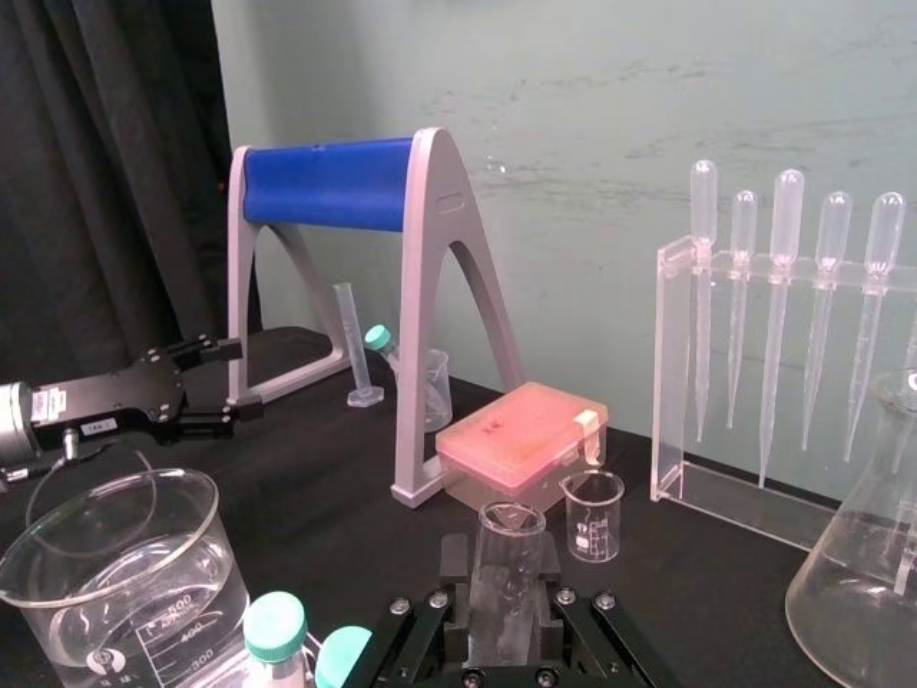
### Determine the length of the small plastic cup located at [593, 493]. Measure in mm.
60 millimetres.

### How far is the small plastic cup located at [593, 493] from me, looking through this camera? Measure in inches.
15.1 inches.

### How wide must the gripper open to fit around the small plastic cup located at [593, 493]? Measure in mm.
34 millimetres.

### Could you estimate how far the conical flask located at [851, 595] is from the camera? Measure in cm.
29.6 centimetres.

